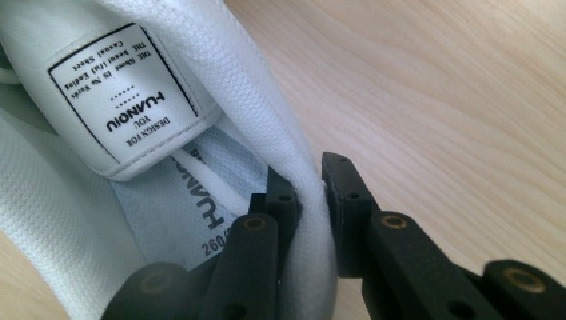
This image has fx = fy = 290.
To grasp the printed tongue label, the gripper must open about 1.9 inches.
The distance of the printed tongue label at pixel (123, 87) from the sneaker at pixel (156, 115) is about 0.7 inches.
